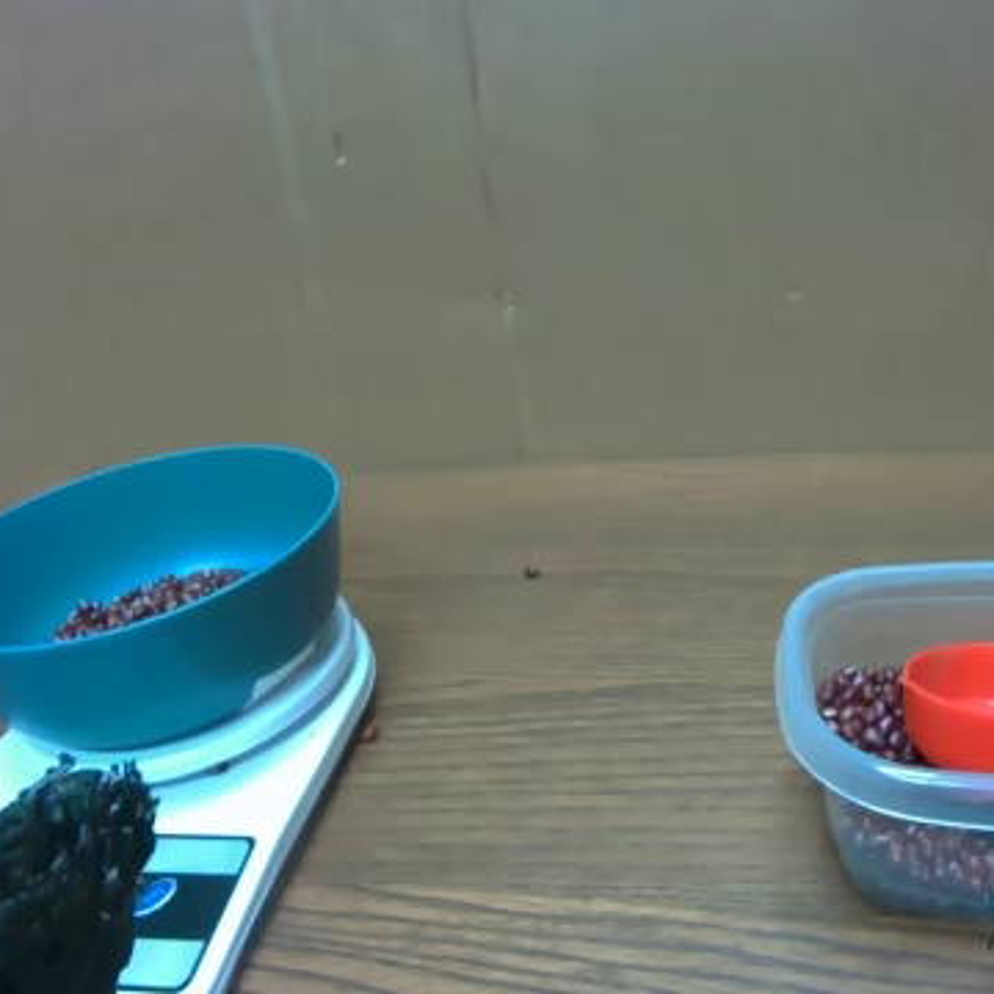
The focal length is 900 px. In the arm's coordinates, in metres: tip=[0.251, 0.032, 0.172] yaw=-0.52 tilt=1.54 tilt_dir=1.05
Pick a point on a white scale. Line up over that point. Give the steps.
White scale: at (238, 777)
Where the gripper would land: below the image
Offset right in the image ~ -0.152 m
Offset up in the image ~ 0.189 m
Image right, in the arm's axes = (cos(yaw), sin(yaw)) = (cos(-0.52), sin(-0.52)) = (0.868, -0.497)
Image up, in the arm's axes = (-sin(yaw), cos(yaw)) = (0.497, 0.868)
Move = offset right * image right + offset up * image up = -0.152 * (0.868, -0.497) + 0.189 * (0.497, 0.868) = (-0.038, 0.240) m
Goal = tip + move = (0.251, 0.032) + (-0.038, 0.240) = (0.213, 0.272) m
Length of the move = sqrt((-0.038)**2 + 0.240**2) = 0.243 m
Lined up before the move (within 0.02 m)? 0.243 >= 0.02, so no
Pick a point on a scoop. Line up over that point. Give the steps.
Scoop: at (978, 686)
Where the gripper would land: below the image
Offset right in the image ~ 0.122 m
Offset up in the image ~ 0.179 m
Image right, in the arm's axes = (cos(yaw), sin(yaw)) = (cos(-0.52), sin(-0.52)) = (0.868, -0.497)
Image up, in the arm's axes = (-sin(yaw), cos(yaw)) = (0.497, 0.868)
Move = offset right * image right + offset up * image up = 0.122 * (0.868, -0.497) + 0.179 * (0.497, 0.868) = (0.195, 0.095) m
Goal = tip + move = (0.251, 0.032) + (0.195, 0.095) = (0.446, 0.127) m
Length of the move = sqrt(0.195**2 + 0.095**2) = 0.217 m
Lined up before the move (within 0.02 m)? 0.217 >= 0.02, so no
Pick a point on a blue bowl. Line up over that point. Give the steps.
Blue bowl: at (183, 512)
Where the gripper would land: below the image
Offset right in the image ~ -0.215 m
Offset up in the image ~ 0.323 m
Image right, in the arm's axes = (cos(yaw), sin(yaw)) = (cos(-0.52), sin(-0.52)) = (0.868, -0.497)
Image up, in the arm's axes = (-sin(yaw), cos(yaw)) = (0.497, 0.868)
Move = offset right * image right + offset up * image up = -0.215 * (0.868, -0.497) + 0.323 * (0.497, 0.868) = (-0.026, 0.387) m
Goal = tip + move = (0.251, 0.032) + (-0.026, 0.387) = (0.225, 0.419) m
Length of the move = sqrt((-0.026)**2 + 0.387**2) = 0.388 m
Lined up before the move (within 0.02 m)? 0.388 >= 0.02, so no
